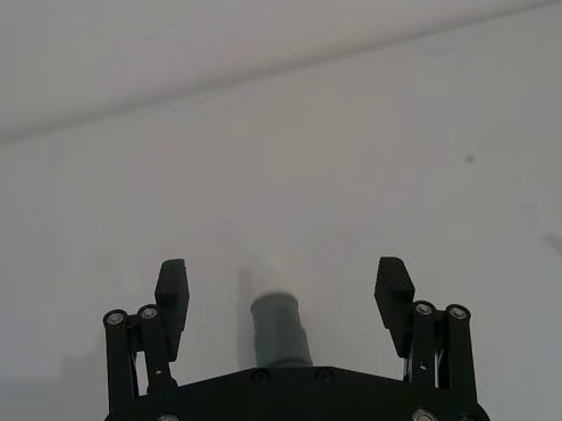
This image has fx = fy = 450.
[request] What's the distance from my viewpoint to the spot at (52, 204) (metres)? Leave out the unit.
[reply] 0.32
[request] how about the spot at (61, 186), is it farther than 0.2 m from the camera
[reply] yes
[request] Does the spot at (227, 245) sit beyond the 0.2 m mark from the camera?
[reply] yes
[request] Which is nearer to us in this shot, the spot at (299, 154) or the spot at (261, 255)?
[reply] spot at (261, 255)
[request] I'd like the distance from the camera to the spot at (341, 70). Report lengths in metres. Leave out the unit.
[reply] 0.45
[request] distance camera the spot at (418, 356)
Report lengths in metres. Leave out the unit.
[reply] 0.13
[request] How far from the spot at (52, 204) is the spot at (341, 70) (metres)? Leave out the unit.
[reply] 0.29
